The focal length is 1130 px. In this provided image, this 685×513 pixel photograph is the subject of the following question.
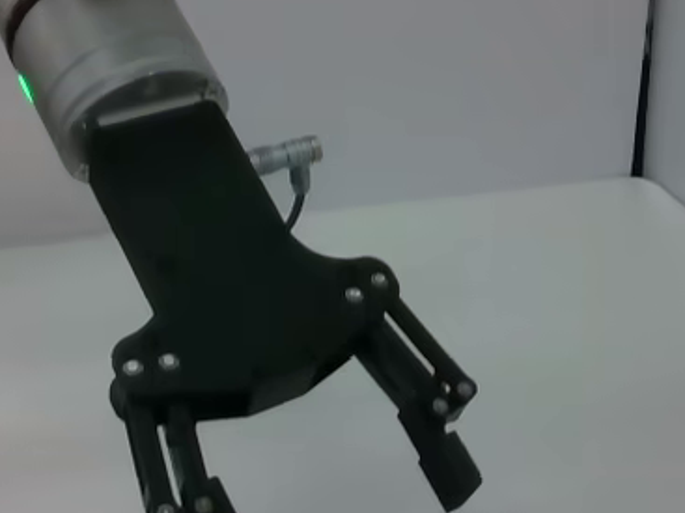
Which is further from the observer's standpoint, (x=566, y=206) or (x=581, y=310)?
(x=566, y=206)

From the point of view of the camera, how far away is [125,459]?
2.022ft

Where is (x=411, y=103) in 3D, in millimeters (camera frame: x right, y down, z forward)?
(54, -118, 886)

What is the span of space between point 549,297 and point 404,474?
0.213 metres

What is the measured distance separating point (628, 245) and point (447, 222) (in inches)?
5.34

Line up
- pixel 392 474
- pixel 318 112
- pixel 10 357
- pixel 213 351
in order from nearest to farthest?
pixel 213 351 → pixel 392 474 → pixel 10 357 → pixel 318 112

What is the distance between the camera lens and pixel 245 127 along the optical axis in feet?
2.868

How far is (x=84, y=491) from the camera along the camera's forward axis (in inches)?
23.36

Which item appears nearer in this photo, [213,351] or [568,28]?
[213,351]

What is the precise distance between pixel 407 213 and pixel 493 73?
0.415ft

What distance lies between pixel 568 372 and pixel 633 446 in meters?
0.079

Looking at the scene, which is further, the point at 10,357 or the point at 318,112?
the point at 318,112

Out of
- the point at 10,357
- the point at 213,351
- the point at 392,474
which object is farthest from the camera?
the point at 10,357

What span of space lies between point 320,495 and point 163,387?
0.947ft

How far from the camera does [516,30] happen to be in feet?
2.863

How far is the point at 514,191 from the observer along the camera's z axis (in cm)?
92.4

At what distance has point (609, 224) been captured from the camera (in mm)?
849

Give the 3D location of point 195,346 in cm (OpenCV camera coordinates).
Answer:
(-4.1, 2.5, 31.1)

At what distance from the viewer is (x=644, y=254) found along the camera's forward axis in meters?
0.802

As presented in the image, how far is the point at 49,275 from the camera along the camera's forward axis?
81.7cm

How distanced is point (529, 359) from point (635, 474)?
12.3 centimetres

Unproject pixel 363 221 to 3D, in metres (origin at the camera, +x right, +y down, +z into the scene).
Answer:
(0.016, -0.027, 0.873)

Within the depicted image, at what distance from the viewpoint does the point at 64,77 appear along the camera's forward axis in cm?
35.2
